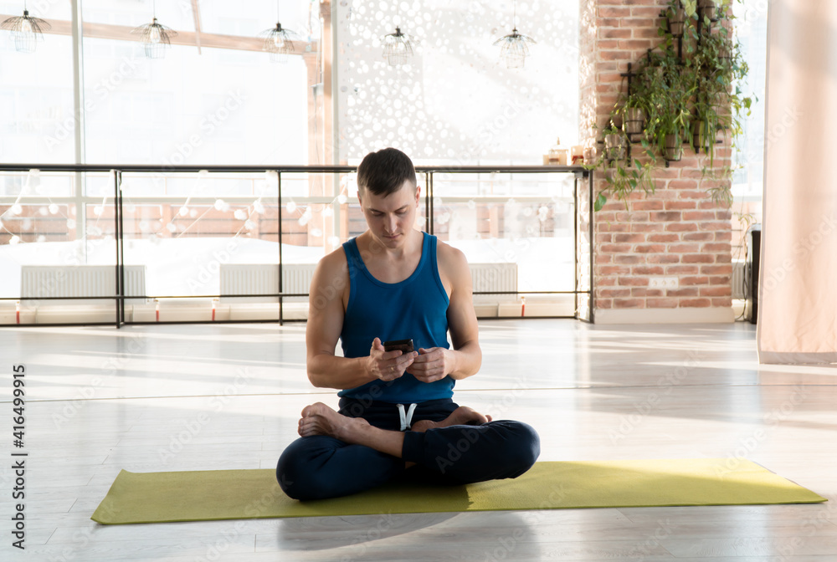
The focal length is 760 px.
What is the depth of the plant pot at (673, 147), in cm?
507.8
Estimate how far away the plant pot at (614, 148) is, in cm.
512.9
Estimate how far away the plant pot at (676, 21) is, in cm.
505.1
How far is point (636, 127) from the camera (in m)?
5.035
